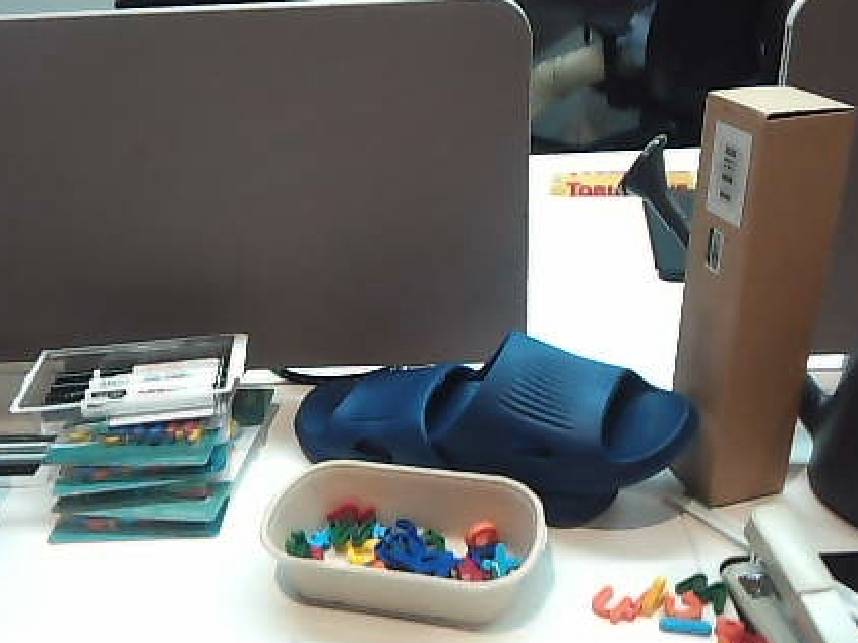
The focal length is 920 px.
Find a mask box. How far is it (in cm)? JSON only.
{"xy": [775, 143], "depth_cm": 55.8}
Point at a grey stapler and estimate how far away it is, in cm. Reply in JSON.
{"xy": [785, 591], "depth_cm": 55.2}
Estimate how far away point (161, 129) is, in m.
0.751
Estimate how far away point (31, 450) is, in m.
0.808
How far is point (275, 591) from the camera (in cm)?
63.9
